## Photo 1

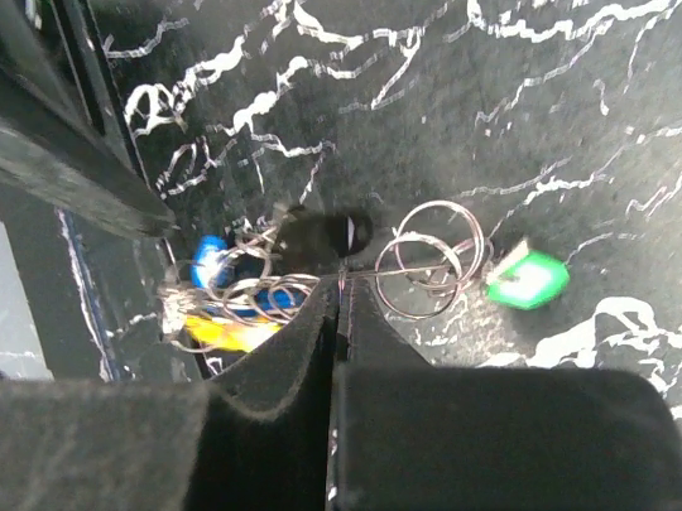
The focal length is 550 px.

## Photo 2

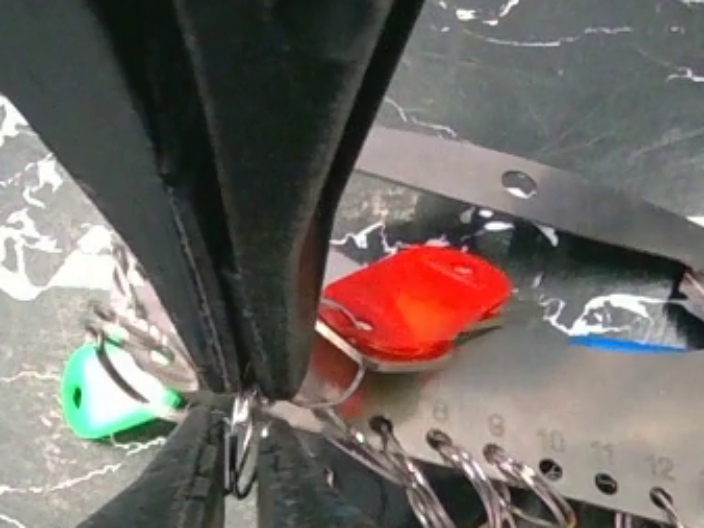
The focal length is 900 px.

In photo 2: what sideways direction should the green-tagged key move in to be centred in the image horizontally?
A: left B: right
B
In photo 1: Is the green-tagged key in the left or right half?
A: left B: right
B
